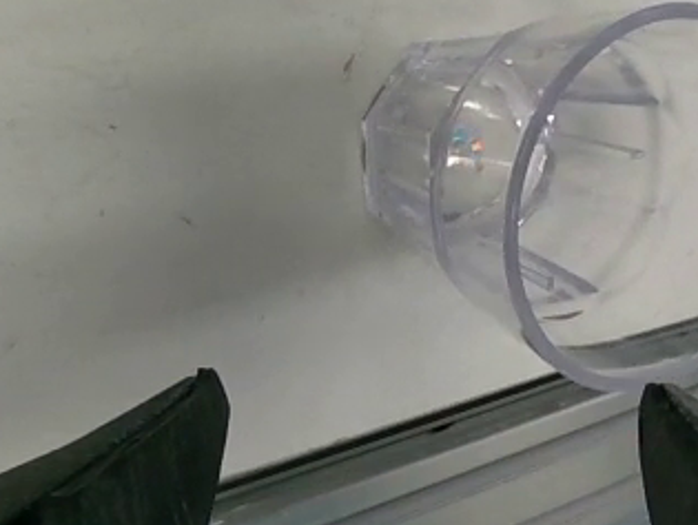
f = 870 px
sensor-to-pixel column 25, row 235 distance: 21.4 cm
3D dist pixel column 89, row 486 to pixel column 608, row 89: 21.7 cm
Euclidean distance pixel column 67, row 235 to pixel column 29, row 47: 4.4 cm
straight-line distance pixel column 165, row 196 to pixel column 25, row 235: 3.3 cm
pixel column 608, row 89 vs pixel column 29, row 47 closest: pixel column 29, row 47
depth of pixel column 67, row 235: 21.8 cm
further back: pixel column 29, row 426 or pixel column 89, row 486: pixel column 29, row 426
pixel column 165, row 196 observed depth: 22.5 cm
